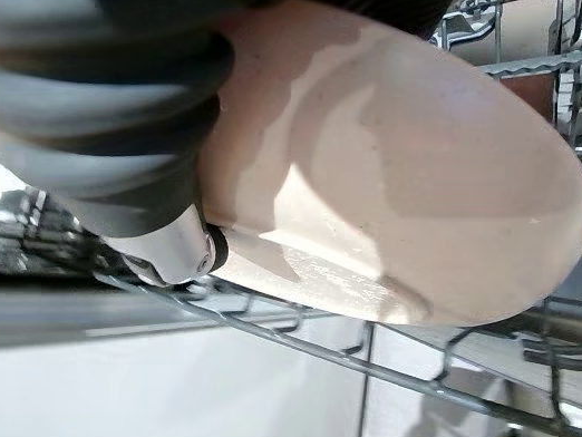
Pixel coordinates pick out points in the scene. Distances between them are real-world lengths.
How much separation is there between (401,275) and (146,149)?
0.081 metres

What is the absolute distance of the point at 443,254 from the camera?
4.07 inches

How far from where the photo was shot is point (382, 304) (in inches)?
5.80

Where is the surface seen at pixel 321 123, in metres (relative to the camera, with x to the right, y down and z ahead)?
(0.007, -0.024, 0.087)

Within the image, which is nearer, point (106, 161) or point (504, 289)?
point (106, 161)

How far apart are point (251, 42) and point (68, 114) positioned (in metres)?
0.048

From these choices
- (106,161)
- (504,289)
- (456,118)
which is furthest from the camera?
(504,289)

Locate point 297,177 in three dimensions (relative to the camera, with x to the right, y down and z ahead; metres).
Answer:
(0.002, -0.011, 0.094)

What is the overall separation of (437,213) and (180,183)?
0.217 ft

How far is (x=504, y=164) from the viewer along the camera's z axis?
89 mm

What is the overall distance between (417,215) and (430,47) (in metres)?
0.041

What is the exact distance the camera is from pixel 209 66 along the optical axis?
6.0 centimetres

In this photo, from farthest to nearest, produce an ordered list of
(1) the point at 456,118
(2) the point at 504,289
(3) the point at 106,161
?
(2) the point at 504,289, (1) the point at 456,118, (3) the point at 106,161

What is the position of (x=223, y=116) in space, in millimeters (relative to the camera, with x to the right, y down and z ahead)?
(-18, -26, 91)

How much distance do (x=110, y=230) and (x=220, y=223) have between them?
0.117ft

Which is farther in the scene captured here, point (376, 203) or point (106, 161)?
point (376, 203)

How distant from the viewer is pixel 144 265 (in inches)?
4.18

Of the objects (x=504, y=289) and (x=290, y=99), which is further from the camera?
(x=504, y=289)

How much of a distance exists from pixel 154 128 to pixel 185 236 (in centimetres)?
3.7

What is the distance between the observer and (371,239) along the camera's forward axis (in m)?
0.101

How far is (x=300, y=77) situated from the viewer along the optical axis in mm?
83

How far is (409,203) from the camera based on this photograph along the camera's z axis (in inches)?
3.71

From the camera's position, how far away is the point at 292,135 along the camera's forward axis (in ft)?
0.293
